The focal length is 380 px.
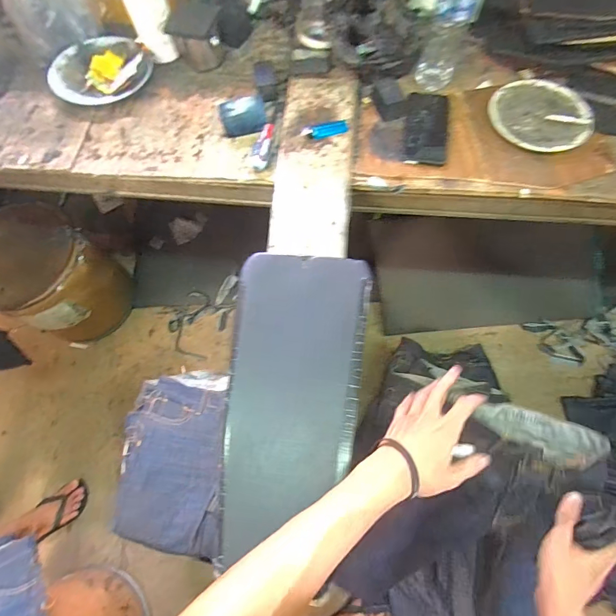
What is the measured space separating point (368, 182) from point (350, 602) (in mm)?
1218

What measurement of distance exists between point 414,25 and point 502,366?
1.133 meters

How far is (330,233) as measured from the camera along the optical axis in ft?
2.002

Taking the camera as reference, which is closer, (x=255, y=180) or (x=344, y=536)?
(x=344, y=536)

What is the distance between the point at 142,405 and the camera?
0.843m

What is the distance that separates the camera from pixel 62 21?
0.738 meters

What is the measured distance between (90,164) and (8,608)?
0.921 meters

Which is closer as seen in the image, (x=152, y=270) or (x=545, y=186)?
(x=545, y=186)

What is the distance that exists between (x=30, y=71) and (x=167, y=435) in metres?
0.822

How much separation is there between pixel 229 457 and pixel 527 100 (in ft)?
2.664

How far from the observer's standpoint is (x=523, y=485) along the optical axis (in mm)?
614

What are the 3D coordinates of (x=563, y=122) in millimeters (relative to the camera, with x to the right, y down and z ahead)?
(455, -331, 670)

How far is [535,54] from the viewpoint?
29.05 inches

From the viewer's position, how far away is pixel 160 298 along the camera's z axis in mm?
1559

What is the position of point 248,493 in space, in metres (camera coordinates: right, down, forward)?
(-0.075, 0.232, 0.470)

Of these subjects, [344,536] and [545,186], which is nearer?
[344,536]

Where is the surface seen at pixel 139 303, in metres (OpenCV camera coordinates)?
(-0.686, -0.016, 1.526)

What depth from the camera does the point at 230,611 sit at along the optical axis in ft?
0.996

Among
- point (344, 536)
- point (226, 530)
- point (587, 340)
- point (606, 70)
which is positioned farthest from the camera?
point (587, 340)

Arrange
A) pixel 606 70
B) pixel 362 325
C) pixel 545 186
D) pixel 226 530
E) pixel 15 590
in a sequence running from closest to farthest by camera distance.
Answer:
pixel 226 530 → pixel 362 325 → pixel 545 186 → pixel 606 70 → pixel 15 590

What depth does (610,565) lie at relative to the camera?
474 mm

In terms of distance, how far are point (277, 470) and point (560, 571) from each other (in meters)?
0.362

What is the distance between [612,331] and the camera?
4.581 feet
